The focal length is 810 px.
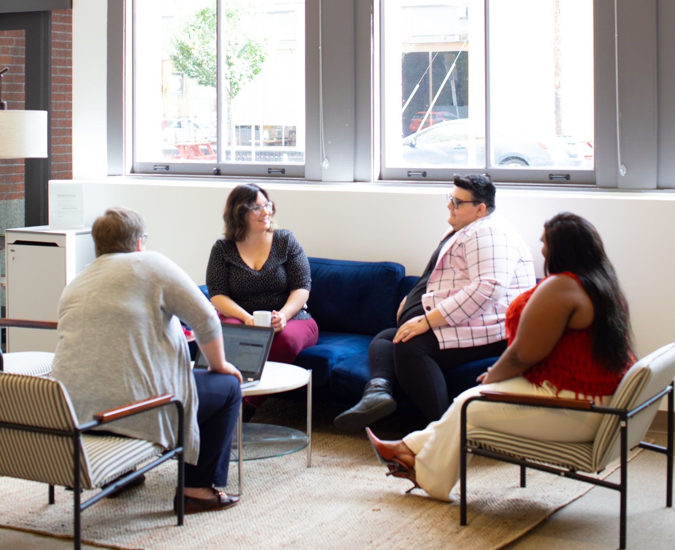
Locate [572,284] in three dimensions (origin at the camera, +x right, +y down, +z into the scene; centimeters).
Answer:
(84, 3, 290)

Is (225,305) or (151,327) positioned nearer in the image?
(151,327)

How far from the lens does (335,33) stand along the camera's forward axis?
520cm

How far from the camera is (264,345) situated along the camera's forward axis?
138 inches

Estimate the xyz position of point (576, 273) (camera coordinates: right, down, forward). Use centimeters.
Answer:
(87, -1, 294)

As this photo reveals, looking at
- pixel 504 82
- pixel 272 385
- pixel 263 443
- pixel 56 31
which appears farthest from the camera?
pixel 56 31

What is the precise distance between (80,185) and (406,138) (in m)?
2.30

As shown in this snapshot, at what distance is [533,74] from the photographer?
15.9 feet

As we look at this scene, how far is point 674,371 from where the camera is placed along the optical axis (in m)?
3.09

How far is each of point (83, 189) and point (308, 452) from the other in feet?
9.64

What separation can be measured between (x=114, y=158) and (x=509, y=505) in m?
3.99

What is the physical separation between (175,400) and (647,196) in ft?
9.52

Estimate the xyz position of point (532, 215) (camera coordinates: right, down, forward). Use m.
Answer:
(1.09, -0.33, 4.55)

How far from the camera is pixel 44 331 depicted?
561cm

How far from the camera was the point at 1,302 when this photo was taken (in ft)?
20.5

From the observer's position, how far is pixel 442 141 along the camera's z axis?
16.8 ft

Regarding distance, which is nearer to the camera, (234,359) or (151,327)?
(151,327)

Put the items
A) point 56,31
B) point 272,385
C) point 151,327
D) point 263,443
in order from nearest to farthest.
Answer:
point 151,327 → point 272,385 → point 263,443 → point 56,31

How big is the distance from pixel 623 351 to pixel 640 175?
1903 mm

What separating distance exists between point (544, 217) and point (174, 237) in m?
2.48

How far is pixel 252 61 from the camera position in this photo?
18.4ft

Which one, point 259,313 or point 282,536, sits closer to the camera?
point 282,536

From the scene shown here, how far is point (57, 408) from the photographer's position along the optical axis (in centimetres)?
250
